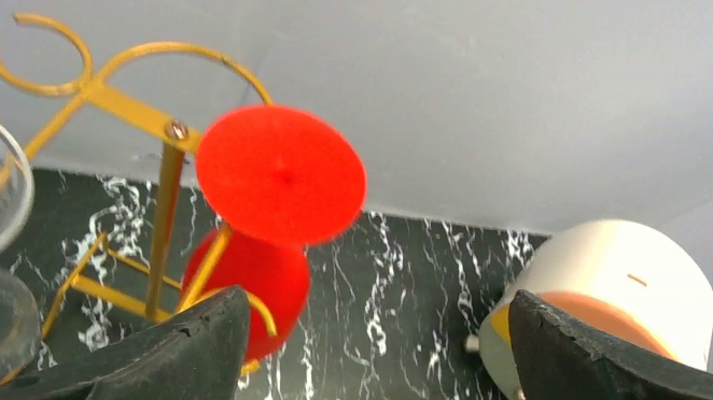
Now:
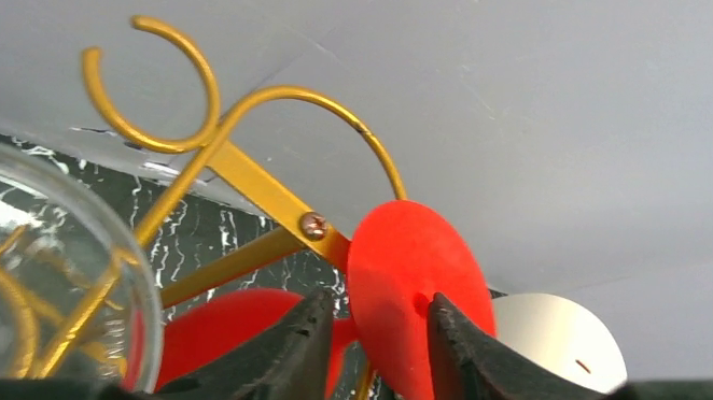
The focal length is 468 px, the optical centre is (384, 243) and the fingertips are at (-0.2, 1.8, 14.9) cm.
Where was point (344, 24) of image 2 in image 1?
[289, 7]
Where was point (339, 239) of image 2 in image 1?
[201, 138]
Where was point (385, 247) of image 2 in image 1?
[237, 140]
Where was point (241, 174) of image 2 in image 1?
[116, 104]
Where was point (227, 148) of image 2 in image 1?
[108, 91]
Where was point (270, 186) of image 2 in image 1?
[146, 111]
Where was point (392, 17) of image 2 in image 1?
out of view
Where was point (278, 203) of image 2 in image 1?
[148, 118]
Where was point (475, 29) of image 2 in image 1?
out of view
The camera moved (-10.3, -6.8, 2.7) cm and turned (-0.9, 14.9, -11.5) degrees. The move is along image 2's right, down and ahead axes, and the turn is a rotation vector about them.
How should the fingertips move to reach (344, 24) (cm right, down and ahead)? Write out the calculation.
Match in image 1: (289, 7)
Lens distortion: small
With the camera's turn undone = (289, 7) rotated by (0.9, -14.9, 11.5) degrees = (208, -50)
Shift in x = 208 - 344 = -136 px
Pixels from centre = 208 - 384 = -176 px
Depth = (focal length × move right - pixels from centre × move ahead) / shift = (468 × (-10.3) - (-176) × 2.7) / (-136) = (-4820.4 - (-475.2)) / (-136) = -4345.2 / (-136) = 31.9 cm
Right of the camera ≈ -2.8 cm
Down from the camera ≈ -15.1 cm
From the fingertips = (right, down, depth) - fingertips = (-2.8, -15.1, 31.9) - (-0.2, 1.8, 14.9) = (-2.6, -16.9, 17.0) cm
Between the fingers? no
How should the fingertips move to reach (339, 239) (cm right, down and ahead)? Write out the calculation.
Match in image 1: (201, 138)
Lens distortion: small
With the camera's turn undone = (201, 138) rotated by (0.9, -14.9, 11.5) degrees = (72, 61)
Shift in x = 72 - 339 = -267 px
Pixels from centre = 72 - 384 = -312 px
Depth = (focal length × move right - pixels from centre × move ahead) / shift = (468 × (-10.3) - (-312) × 2.7) / (-267) = (-4820.4 - (-842.4)) / (-267) = -3978 / (-267) = 14.9 cm
Right of the camera = (x - centre x) × depth / focal length = (339 - 384) × 14.9 / 468 = -1.4 cm
Down from the camera = (y - centre y) × depth / focal length = (239 - 243) × 14.9 / 468 = -0.1 cm
From the fingertips = (right, down, depth) - fingertips = (-1.4, -0.1, 14.9) - (-0.2, 1.8, 14.9) = (-1.2, -1.9, 0.0) cm
Between the fingers? maybe
